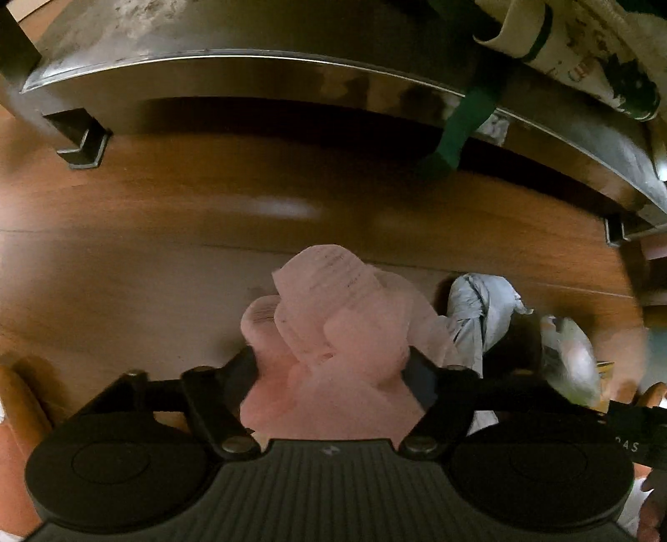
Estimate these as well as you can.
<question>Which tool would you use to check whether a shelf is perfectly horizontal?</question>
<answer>A spirit level</answer>
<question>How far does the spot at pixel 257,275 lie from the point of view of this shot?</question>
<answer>8.1 inches</answer>
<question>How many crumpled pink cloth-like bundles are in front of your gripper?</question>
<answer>One</answer>
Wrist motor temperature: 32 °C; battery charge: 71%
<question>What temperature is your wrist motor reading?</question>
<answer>My wrist motor is reading 32 °C.</answer>
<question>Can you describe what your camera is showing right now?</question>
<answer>A black gripper is over a crumpled pink, cloth-like item on a brown wooden floor, with a grey bundle beside it and a dark, shiny piece of furniture on short legs behind.</answer>
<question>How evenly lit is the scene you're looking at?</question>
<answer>It's unevenly lit, with deep shadow under the raised metallic-looking furniture and a soft shine on the floor.</answer>
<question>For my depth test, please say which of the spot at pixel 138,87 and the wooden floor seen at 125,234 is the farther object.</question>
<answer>the wooden floor seen at 125,234</answer>
